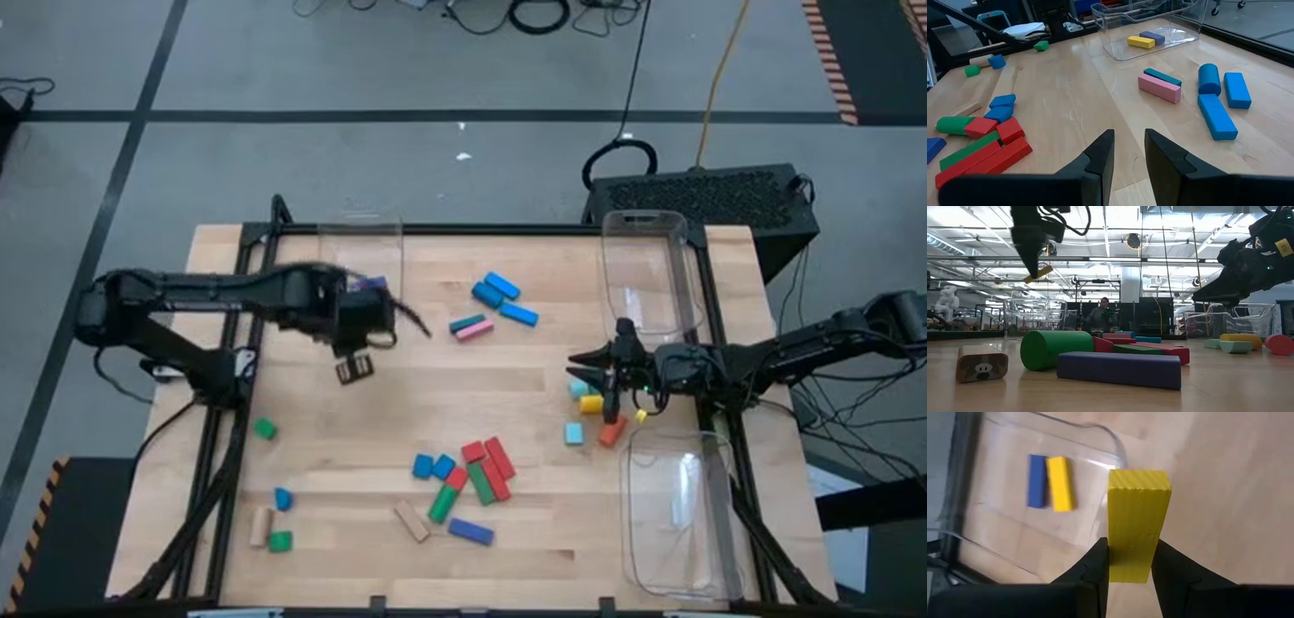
Is pixel (929, 64) or the pink bar at (1160, 89) the nearer one?
pink bar at (1160, 89)
Is the blue cylinder at (1208, 77) or pixel (1090, 151) the nearer one?
pixel (1090, 151)
Is pixel (1221, 22) or the teal bar at (1162, 76) the nearer one?
teal bar at (1162, 76)
